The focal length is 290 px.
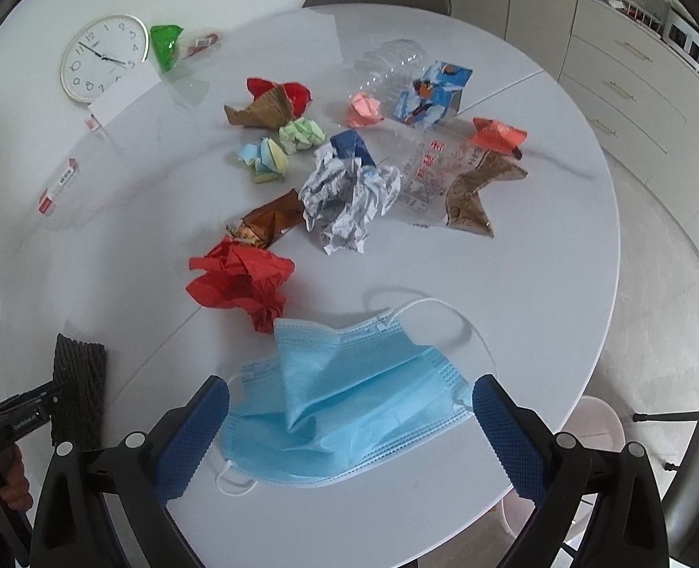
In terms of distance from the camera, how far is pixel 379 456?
149 mm

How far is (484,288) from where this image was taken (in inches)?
7.39

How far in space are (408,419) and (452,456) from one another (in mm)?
44

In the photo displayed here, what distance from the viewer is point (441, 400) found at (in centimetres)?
14.6

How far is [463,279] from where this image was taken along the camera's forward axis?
0.192 m

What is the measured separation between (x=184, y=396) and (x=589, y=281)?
0.326 metres

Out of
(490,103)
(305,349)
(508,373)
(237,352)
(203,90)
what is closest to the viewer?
(305,349)

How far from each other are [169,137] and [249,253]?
342mm

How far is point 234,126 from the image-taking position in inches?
12.28

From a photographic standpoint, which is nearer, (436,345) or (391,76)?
(436,345)

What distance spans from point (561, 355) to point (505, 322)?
0.050m

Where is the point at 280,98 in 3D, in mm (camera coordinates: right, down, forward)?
(-69, -188, 249)

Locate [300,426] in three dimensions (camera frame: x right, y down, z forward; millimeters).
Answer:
(-22, 63, 119)

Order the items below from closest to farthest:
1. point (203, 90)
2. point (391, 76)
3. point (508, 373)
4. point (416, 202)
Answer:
point (508, 373) < point (416, 202) < point (391, 76) < point (203, 90)

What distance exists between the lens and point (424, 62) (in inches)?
12.04

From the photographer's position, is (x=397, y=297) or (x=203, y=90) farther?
(x=203, y=90)

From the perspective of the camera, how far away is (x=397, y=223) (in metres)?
0.218

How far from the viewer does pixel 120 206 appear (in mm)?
292

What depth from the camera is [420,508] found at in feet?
0.444

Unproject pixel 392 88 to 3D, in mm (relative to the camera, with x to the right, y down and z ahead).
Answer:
(52, -239, 299)

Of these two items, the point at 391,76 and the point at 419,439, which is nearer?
the point at 419,439

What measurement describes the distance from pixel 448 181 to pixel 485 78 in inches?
10.81

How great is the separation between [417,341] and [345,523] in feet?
0.417
